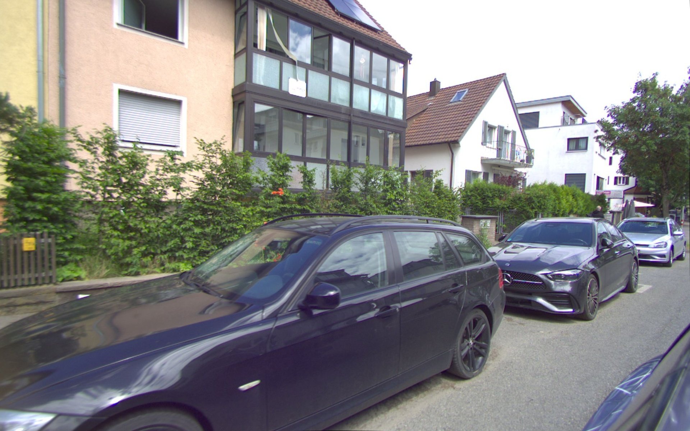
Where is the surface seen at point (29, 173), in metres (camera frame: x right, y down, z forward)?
(-3.98, -0.46, 4.57)

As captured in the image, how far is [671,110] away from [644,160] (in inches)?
82.4

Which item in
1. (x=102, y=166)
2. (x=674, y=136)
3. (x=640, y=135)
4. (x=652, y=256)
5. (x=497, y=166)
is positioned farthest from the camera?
(x=497, y=166)

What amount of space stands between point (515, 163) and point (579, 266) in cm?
1804

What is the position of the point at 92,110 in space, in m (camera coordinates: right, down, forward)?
(-5.70, -2.23, 8.19)

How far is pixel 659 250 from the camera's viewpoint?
1059 cm

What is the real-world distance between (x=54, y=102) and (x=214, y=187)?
4.91 meters

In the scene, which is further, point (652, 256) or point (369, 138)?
point (369, 138)

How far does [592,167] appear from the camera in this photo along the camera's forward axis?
27356 millimetres

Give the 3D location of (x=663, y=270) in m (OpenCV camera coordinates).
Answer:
(8.68, 1.53, 9.57)

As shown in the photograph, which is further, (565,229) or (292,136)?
(292,136)

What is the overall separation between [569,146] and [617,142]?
14539mm

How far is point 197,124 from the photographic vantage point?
9698mm

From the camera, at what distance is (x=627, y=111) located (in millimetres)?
16058

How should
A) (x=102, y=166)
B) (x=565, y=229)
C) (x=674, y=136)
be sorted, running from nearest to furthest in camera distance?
(x=102, y=166)
(x=565, y=229)
(x=674, y=136)

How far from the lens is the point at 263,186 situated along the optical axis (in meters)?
6.61

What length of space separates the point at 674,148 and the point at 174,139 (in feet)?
64.3

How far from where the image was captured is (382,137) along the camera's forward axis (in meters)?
14.5

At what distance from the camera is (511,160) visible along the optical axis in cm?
1982

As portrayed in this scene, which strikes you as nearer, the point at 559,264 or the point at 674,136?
the point at 559,264

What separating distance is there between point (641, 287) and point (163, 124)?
11525 millimetres

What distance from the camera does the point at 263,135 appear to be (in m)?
12.2

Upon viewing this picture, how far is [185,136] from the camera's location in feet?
31.1
